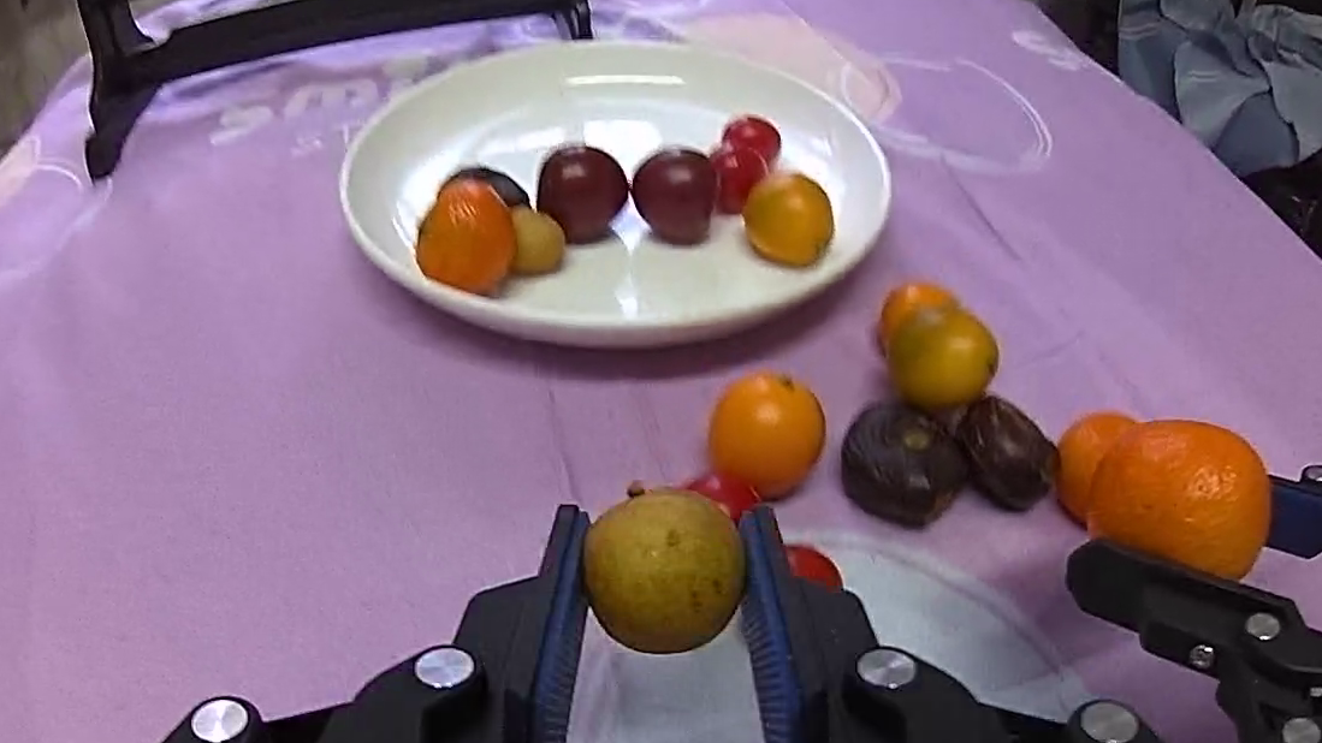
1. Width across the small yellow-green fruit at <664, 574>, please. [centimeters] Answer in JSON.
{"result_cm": 2.3}
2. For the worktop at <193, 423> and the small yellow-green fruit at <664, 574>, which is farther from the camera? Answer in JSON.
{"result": "worktop"}
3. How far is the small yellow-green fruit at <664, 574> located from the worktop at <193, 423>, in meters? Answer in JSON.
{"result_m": 0.235}
